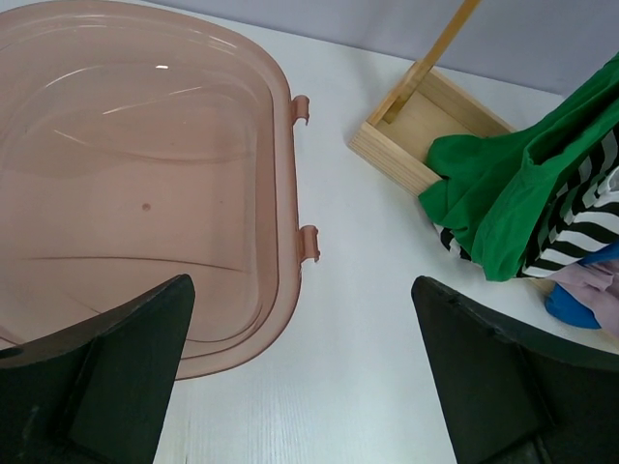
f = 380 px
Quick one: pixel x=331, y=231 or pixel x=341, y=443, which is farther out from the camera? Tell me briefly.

Seen from the camera, of pixel x=341, y=443 and pixel x=331, y=231 the further one is pixel x=331, y=231.

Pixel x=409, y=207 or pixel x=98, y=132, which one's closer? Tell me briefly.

Pixel x=98, y=132 and pixel x=409, y=207 differ in depth, and the closer of them is pixel x=98, y=132.

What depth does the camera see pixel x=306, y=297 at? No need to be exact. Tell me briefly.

Pixel x=306, y=297 appears at a camera distance of 48 centimetres.

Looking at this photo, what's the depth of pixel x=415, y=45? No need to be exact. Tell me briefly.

The z-distance from the camera to pixel x=415, y=45 is 73 centimetres.

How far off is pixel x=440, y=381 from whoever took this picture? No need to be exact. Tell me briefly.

Looking through the camera, pixel x=440, y=381 is about 12 centimetres away.

